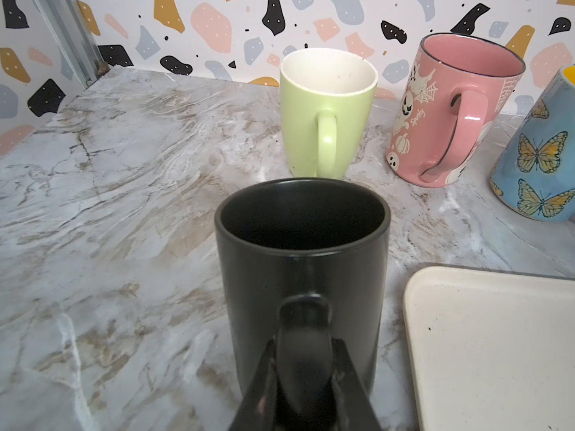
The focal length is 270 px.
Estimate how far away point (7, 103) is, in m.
0.34
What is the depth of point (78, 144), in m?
0.30
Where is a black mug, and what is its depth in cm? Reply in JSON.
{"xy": [305, 213], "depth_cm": 13.9}
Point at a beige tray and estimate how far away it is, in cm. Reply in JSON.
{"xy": [535, 353], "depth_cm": 19.2}
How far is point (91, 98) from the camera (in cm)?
35.7
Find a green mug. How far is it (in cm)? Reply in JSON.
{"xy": [327, 78], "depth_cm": 26.0}
